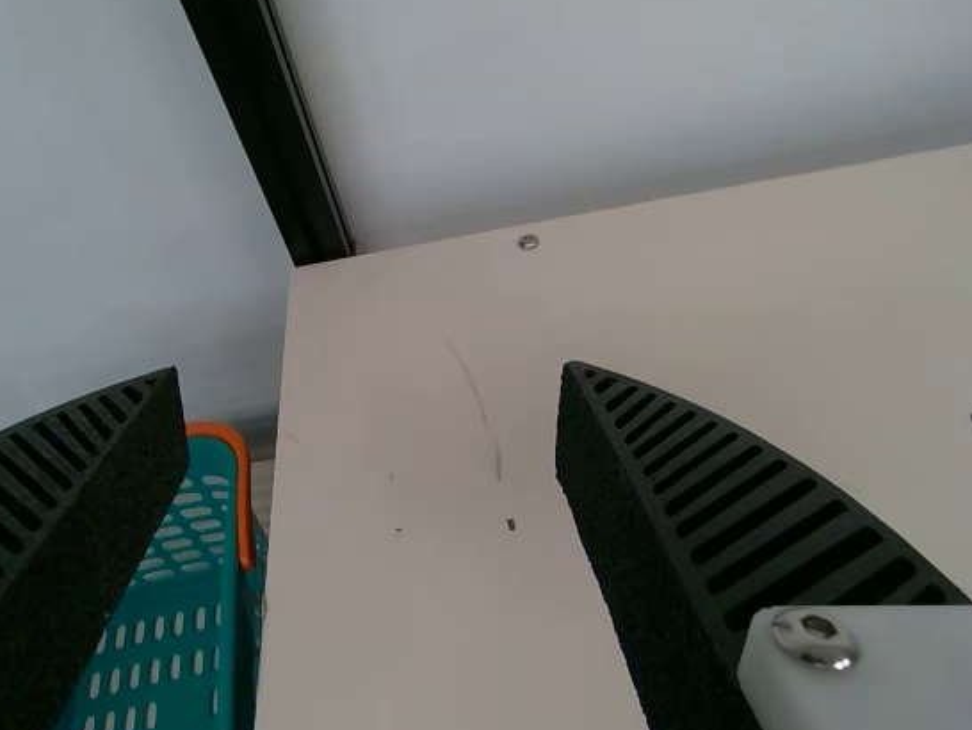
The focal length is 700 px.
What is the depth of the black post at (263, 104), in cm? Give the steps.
Actual span ≈ 4.5 cm
Endpoints: (232, 118), (301, 88)
Span in pixels = sqrt((301 - 232)^2 + (118 - 88)^2) = 75 px
Distance from the camera = focal length * actual span / span in pixels = 700 * 4.5 / 75 = 42.0 cm
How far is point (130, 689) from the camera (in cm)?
57.2
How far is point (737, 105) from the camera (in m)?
0.484
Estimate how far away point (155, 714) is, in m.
0.555
